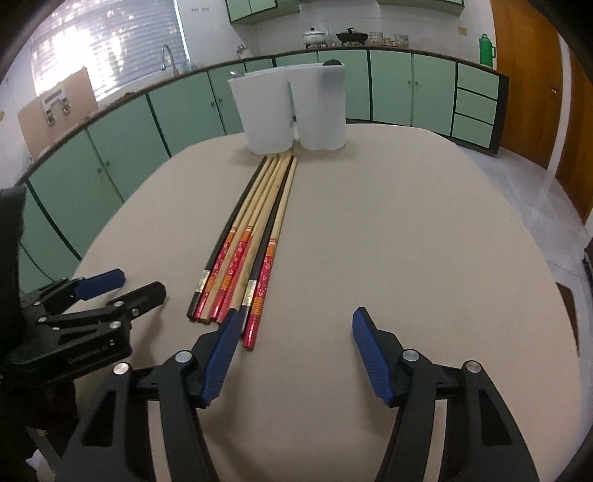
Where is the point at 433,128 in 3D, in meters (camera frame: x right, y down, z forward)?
(1.163, -1.049, 1.468)

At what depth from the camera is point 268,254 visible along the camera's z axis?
0.17 metres

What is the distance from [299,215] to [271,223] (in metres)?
0.03

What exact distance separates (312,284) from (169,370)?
0.11 metres

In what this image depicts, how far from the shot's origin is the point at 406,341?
0.12 m

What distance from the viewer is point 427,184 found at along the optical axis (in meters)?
0.21

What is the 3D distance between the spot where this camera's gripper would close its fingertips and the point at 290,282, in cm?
3.1

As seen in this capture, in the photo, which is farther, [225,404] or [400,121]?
[400,121]

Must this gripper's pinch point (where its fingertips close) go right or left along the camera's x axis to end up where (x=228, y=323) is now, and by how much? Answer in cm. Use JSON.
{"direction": "left", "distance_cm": 3.4}

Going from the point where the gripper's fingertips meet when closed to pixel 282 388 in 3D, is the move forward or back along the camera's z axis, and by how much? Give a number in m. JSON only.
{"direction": "back", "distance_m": 0.021}

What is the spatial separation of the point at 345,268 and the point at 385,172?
0.14 metres

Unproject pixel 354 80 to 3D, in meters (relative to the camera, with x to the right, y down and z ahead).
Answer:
(0.502, -1.487, 1.519)

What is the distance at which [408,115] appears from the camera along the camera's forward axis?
151.4 centimetres

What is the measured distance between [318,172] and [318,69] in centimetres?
12.9

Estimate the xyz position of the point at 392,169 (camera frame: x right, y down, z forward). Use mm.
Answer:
(114, -98, 241)

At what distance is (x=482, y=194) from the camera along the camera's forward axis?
0.632 feet

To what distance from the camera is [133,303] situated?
0.12 m

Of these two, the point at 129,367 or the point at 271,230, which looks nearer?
the point at 129,367

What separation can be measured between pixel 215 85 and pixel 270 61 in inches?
31.54

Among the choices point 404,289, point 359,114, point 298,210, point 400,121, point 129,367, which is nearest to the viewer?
point 129,367

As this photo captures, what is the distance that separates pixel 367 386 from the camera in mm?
102

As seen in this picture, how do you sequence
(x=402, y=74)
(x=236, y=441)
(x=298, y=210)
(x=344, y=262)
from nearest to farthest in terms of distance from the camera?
(x=236, y=441) < (x=344, y=262) < (x=298, y=210) < (x=402, y=74)

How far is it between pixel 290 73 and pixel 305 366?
0.948ft

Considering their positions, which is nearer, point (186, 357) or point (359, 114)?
point (186, 357)

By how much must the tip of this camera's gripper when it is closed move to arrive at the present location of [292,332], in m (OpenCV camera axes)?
(-0.003, 0.012, 0.002)

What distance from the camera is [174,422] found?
0.04 meters

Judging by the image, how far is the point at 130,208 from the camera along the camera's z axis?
0.29 metres
